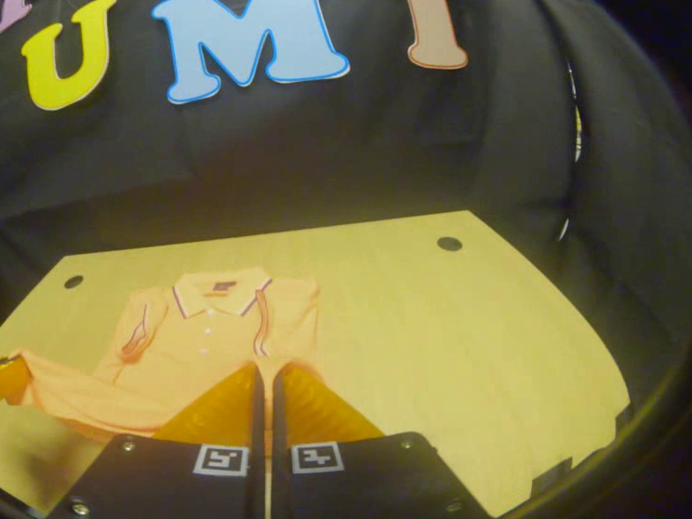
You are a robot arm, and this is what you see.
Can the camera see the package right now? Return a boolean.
False

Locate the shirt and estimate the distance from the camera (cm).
(218, 323), 39.1 centimetres

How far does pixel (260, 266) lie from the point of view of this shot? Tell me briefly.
About 52.5 centimetres from the camera.

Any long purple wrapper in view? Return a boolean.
False

